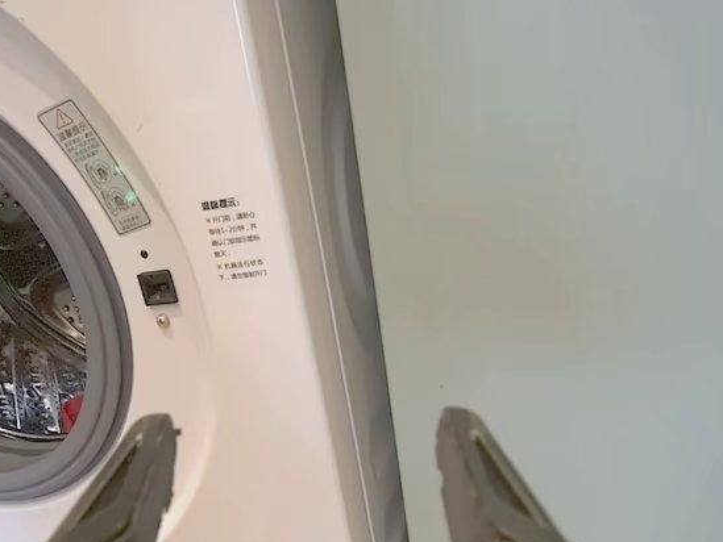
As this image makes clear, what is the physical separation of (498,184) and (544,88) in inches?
1.92

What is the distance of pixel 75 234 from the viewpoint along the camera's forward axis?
1.262 feet

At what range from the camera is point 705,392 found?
0.368m

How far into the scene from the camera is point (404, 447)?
399 mm

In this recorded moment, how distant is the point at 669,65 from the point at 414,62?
115 mm

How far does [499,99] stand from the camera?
32.4cm

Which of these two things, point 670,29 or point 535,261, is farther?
point 535,261

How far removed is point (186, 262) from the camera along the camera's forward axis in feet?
1.257

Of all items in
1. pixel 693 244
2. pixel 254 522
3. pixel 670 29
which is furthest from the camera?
pixel 254 522

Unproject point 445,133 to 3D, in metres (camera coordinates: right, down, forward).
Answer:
(0.041, -0.067, 0.331)

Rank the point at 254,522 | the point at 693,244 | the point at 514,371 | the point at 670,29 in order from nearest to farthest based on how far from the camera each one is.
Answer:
the point at 670,29 < the point at 693,244 < the point at 514,371 < the point at 254,522

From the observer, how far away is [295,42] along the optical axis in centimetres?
32.8

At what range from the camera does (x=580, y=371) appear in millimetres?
370

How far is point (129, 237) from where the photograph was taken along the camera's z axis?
1.264ft

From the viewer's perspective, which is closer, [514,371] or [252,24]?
[252,24]

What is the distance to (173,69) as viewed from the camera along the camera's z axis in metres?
0.327

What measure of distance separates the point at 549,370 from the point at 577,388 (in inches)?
0.76

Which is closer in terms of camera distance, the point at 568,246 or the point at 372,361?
the point at 568,246

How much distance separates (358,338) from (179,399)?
13.4cm

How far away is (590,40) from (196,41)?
185mm

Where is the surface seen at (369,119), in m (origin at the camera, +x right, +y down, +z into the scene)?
(0.003, -0.075, 0.332)

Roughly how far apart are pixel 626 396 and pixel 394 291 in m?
0.143

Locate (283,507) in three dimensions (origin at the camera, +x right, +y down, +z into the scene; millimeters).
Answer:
(-52, 161, 425)
